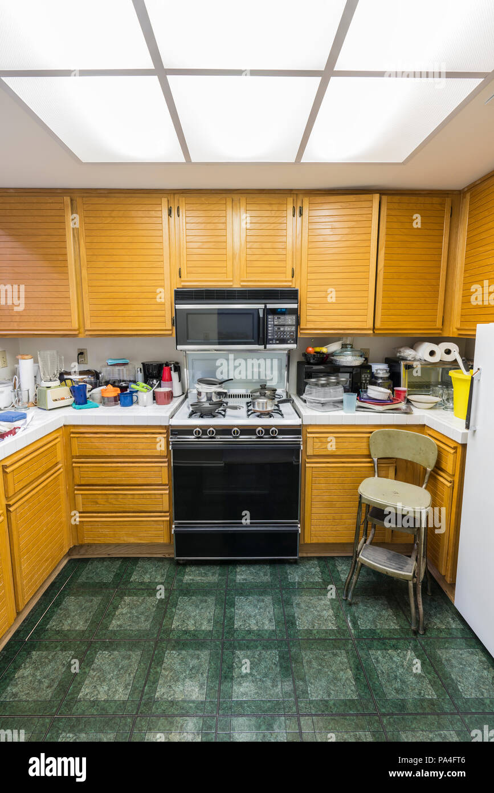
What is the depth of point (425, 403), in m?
2.62
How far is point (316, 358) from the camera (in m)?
2.79
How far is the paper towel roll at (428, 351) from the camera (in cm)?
269.3
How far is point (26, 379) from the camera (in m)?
2.63
